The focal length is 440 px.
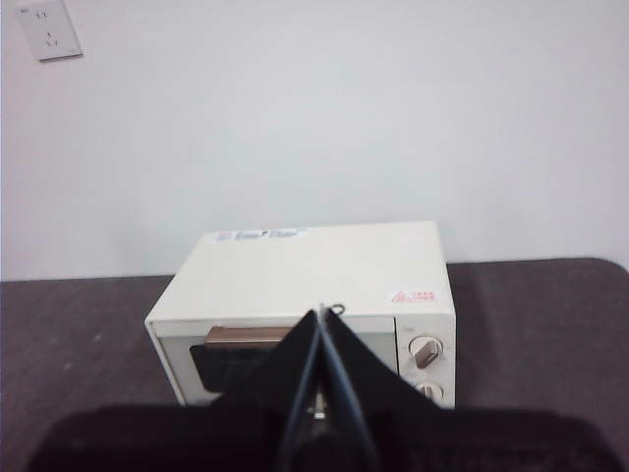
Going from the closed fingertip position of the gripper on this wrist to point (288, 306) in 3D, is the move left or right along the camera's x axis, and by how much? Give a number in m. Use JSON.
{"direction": "left", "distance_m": 0.039}

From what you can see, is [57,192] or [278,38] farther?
[57,192]

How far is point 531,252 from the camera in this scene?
2.803 ft

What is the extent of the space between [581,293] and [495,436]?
0.831m

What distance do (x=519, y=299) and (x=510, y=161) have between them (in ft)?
0.782

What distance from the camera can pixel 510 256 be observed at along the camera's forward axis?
864 mm

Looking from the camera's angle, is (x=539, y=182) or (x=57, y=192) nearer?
(x=539, y=182)

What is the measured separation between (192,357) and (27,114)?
0.589m

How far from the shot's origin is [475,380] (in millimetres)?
638

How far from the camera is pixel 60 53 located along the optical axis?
0.740m

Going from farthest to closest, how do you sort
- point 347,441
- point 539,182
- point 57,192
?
point 57,192 → point 539,182 → point 347,441

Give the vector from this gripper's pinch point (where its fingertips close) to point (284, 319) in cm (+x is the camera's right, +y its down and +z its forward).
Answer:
(-4.2, 6.9, 36.4)

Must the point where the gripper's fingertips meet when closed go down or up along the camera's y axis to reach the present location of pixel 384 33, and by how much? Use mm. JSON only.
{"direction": "up", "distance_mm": 332}

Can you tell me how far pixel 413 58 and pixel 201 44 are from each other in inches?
13.26

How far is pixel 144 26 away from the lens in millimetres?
707

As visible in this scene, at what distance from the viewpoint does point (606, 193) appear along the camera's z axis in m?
0.773

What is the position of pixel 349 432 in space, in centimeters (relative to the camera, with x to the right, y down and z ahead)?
(0.5, 3.9, 8.7)

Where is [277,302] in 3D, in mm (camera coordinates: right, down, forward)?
(-52, 80, 519)

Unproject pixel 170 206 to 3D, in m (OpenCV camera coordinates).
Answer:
(-0.302, -0.055, 0.884)

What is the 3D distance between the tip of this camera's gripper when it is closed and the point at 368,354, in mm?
34

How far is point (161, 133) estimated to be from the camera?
2.631ft

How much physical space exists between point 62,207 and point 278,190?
455 millimetres

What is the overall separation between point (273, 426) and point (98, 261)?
1034 mm

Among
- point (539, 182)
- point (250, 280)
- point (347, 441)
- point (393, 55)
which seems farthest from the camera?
point (539, 182)

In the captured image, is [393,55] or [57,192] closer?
[393,55]

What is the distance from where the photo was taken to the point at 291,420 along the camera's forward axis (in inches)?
3.20

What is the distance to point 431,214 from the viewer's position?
32.80 inches
